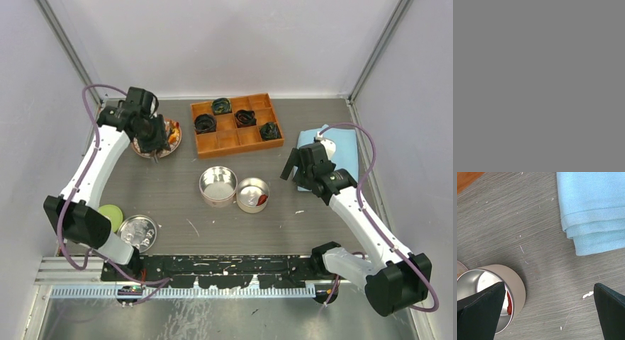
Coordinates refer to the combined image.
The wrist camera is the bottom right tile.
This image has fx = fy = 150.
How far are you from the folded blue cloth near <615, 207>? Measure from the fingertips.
approx. 14.6 cm

